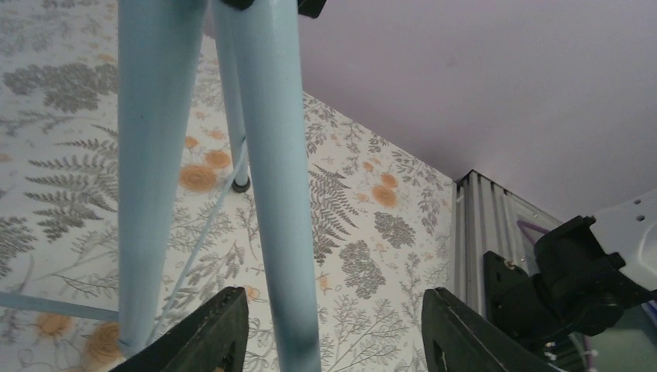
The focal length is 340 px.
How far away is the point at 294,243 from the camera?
8.6 cm

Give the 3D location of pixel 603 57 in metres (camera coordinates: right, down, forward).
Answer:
(0.401, -0.186, 0.486)

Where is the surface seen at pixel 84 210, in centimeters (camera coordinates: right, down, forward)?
(-21.1, 2.2, 28.6)

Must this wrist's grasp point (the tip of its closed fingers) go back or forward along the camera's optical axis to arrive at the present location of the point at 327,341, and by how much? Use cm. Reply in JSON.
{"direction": "forward", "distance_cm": 20.4}

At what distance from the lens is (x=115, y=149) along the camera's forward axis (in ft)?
1.123

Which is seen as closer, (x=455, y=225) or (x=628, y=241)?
(x=628, y=241)

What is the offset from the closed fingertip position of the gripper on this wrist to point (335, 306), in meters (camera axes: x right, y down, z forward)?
(0.003, 0.083, 0.230)

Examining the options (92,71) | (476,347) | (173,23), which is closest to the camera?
(476,347)

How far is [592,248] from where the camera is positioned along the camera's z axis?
0.313 m

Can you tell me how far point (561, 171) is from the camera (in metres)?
0.595

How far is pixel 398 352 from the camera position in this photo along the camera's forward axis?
0.320 metres

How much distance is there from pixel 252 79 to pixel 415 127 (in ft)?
1.945

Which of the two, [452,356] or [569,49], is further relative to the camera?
[569,49]

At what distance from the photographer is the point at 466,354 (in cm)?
6.6

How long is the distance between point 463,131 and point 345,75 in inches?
9.34

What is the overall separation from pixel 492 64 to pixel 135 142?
56.9 cm

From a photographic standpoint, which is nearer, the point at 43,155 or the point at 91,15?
the point at 43,155

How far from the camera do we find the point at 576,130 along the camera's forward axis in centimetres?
55.0

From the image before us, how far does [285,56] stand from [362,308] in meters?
0.310

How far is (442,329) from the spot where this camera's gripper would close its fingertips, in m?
0.029

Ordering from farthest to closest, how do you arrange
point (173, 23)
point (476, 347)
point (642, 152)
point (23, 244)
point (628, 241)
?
point (642, 152) > point (628, 241) > point (23, 244) > point (173, 23) > point (476, 347)

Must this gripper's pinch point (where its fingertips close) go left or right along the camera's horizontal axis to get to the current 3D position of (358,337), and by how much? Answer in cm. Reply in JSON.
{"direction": "right", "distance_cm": 2.5}

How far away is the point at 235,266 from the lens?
31.0 cm

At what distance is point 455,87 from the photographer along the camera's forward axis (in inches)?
22.41

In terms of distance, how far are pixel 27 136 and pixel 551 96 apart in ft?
2.244

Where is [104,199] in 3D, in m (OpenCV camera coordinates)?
(-0.203, 0.013, 0.301)

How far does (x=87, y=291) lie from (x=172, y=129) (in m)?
0.220
